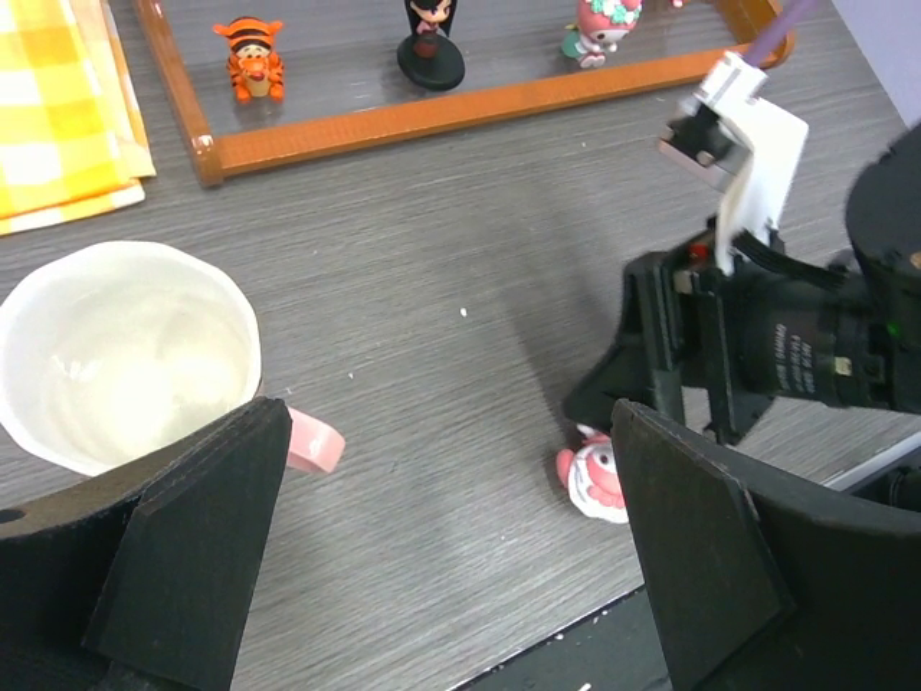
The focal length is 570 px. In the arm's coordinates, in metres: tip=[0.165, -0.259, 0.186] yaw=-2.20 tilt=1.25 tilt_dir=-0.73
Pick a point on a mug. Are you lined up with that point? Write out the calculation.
Mug: pixel (130, 339)
Going straight down, the gripper lands at: (358, 489)
Gap right in the image ~ -0.110 m
Gap up in the image ~ 0.056 m
Image right, in the arm's axes = (cos(yaw), sin(yaw)) = (cos(-2.20), sin(-2.20)) = (-0.589, -0.808)
Image up, in the arm's axes = (-sin(yaw), cos(yaw)) = (0.808, -0.589)
Move = gap right * image right + gap up * image up = -0.110 * (-0.589, -0.808) + 0.056 * (0.808, -0.589) = (0.110, 0.056) m
Target = tip + move = (0.165, -0.259) + (0.110, 0.056) = (0.275, -0.203) m
Length of the move = sqrt(0.110**2 + 0.056**2) = 0.123 m
Lined up (within 0.02 m)? 0.123 >= 0.02, so no
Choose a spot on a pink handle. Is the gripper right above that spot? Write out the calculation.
Pink handle: pixel (318, 446)
Going straight down, the gripper lands at: (358, 489)
Gap right in the image ~ -0.029 m
Gap up in the image ~ 0.004 m
Image right, in the arm's axes = (cos(yaw), sin(yaw)) = (cos(-2.20), sin(-2.20)) = (-0.589, -0.808)
Image up, in the arm's axes = (-sin(yaw), cos(yaw)) = (0.808, -0.589)
Move = gap right * image right + gap up * image up = -0.029 * (-0.589, -0.808) + 0.004 * (0.808, -0.589) = (0.020, 0.021) m
Target = tip + move = (0.165, -0.259) + (0.020, 0.021) = (0.185, -0.238) m
Length of the move = sqrt(0.020**2 + 0.021**2) = 0.029 m
Lined up (within 0.02 m)? 0.029 >= 0.02, so no
